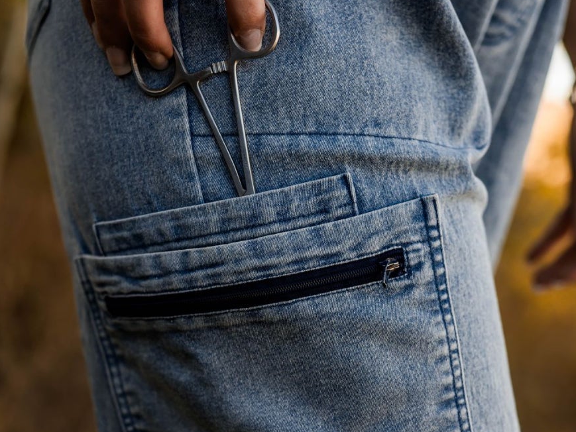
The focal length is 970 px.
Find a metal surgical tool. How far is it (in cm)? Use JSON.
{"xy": [197, 91], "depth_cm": 42.4}
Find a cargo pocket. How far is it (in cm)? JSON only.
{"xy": [295, 409], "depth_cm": 43.1}
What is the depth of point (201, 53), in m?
0.43
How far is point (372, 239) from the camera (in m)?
0.42
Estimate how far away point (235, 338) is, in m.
0.43
